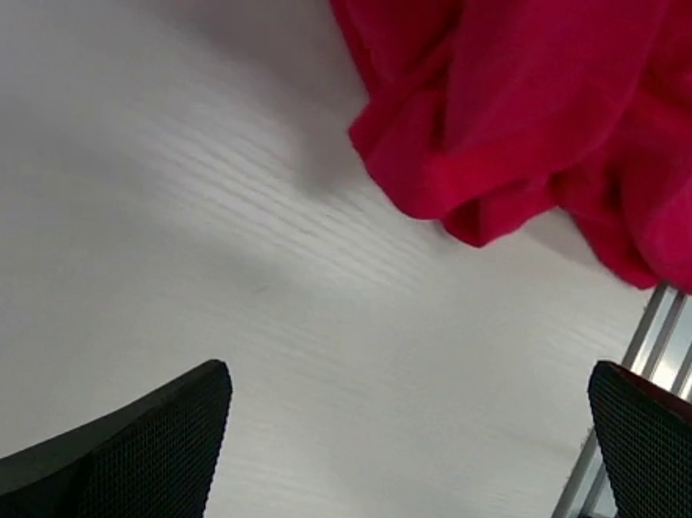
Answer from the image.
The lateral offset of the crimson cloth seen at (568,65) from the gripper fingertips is 5cm to the right.
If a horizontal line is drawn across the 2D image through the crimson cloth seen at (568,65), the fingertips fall below it.
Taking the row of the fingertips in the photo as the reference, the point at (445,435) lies below it.
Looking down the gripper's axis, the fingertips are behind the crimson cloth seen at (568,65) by 10cm.
